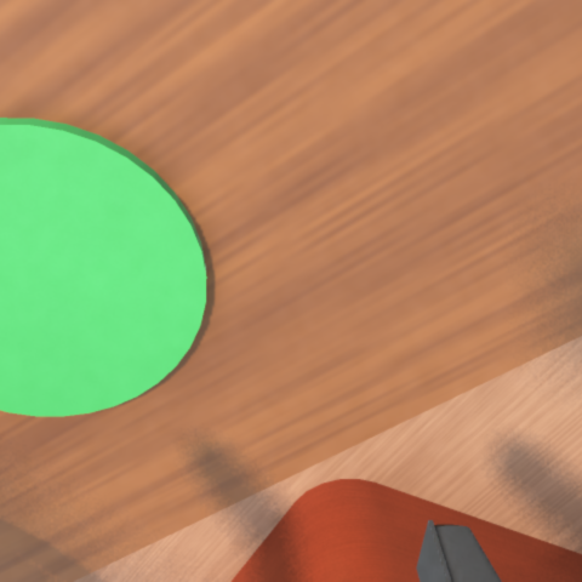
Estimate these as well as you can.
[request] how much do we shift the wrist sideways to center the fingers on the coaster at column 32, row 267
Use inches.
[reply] 1.6 inches to the left
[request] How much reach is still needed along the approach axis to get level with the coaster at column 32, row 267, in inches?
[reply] 3.0 inches
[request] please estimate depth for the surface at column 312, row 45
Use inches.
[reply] 6.6 inches
